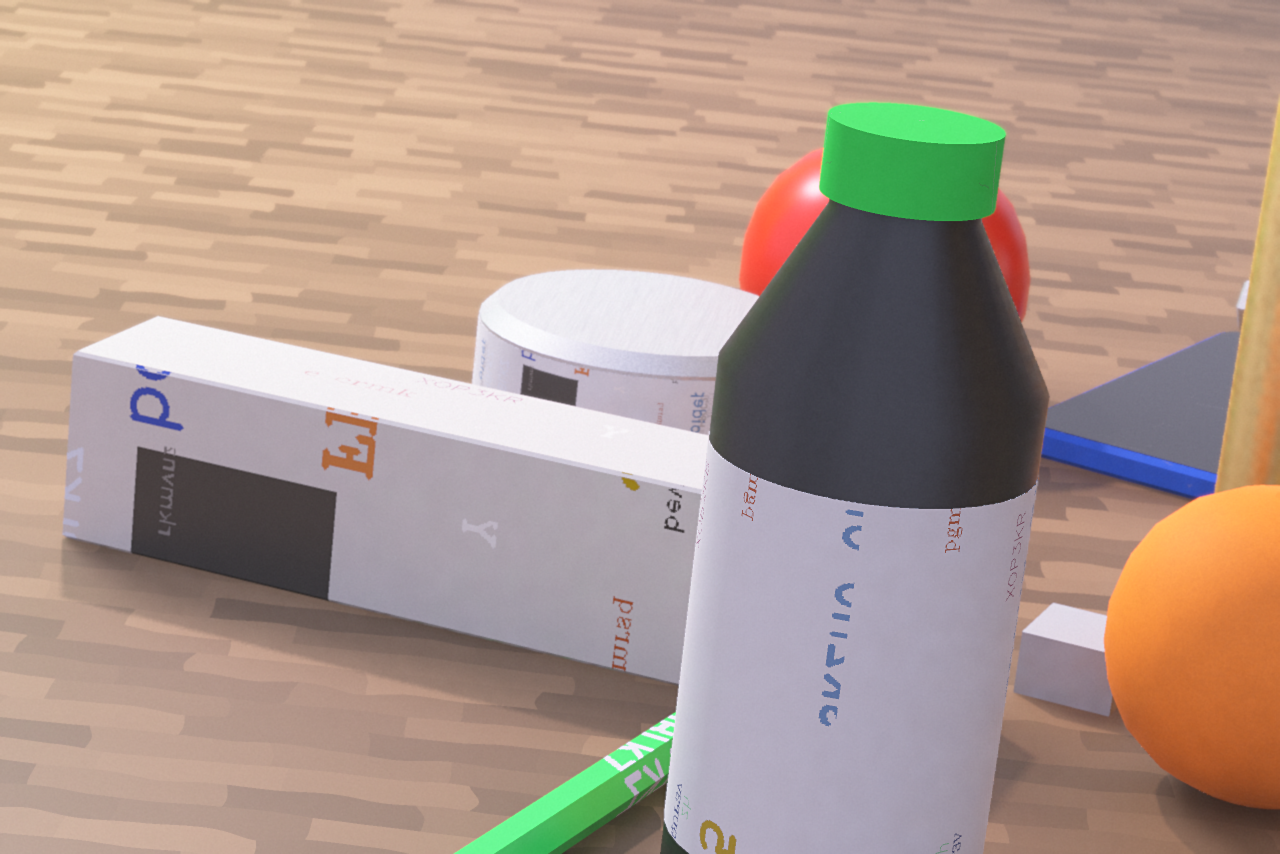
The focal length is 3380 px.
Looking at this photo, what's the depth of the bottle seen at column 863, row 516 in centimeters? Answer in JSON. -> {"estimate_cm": 55.7}
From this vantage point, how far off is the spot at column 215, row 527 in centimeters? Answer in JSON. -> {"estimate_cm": 73.6}
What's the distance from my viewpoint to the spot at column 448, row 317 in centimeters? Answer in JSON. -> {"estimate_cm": 95.7}
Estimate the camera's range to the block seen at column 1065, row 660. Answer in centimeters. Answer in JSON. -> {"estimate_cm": 71.6}
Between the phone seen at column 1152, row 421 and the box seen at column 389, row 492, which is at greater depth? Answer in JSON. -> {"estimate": "phone"}
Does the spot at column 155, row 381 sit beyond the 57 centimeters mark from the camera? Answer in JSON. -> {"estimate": true}
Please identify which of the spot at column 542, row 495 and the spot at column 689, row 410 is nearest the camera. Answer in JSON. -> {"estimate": "spot at column 542, row 495"}
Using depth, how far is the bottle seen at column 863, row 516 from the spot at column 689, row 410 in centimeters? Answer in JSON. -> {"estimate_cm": 26.2}
